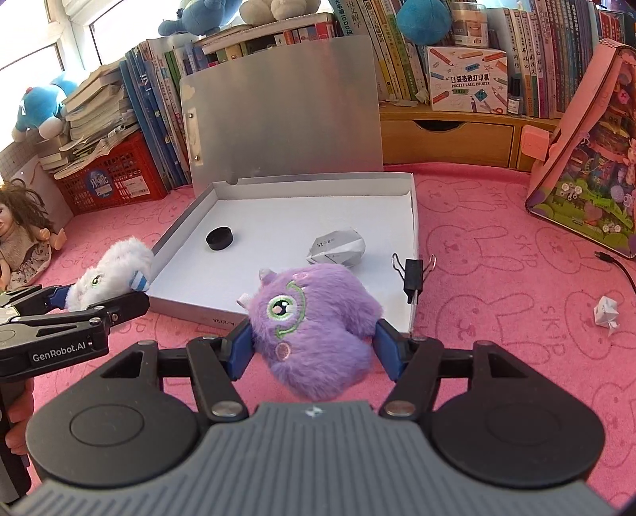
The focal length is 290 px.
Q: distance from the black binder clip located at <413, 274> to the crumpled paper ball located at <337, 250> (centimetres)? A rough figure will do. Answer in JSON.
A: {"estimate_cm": 8}
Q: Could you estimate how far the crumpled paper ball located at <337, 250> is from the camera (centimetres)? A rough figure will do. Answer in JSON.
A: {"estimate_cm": 27}
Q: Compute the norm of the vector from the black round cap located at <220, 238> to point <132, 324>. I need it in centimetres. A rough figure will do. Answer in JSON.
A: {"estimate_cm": 15}
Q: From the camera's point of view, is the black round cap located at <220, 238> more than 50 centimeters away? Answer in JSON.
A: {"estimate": false}
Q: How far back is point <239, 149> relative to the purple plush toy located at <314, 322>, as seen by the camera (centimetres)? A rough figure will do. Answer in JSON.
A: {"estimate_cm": 31}
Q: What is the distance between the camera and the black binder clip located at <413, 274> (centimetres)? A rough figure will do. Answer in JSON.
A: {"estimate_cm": 23}
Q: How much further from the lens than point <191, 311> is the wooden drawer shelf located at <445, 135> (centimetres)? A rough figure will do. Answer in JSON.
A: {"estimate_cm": 12}
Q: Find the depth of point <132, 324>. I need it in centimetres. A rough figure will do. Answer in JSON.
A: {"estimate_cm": 29}
